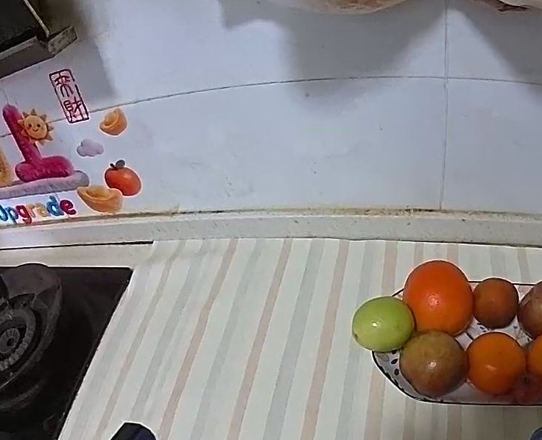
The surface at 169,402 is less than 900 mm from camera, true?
Yes.
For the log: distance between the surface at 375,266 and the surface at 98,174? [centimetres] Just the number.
43.0
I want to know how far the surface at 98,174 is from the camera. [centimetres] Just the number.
65.6
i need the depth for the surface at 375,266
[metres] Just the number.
0.567
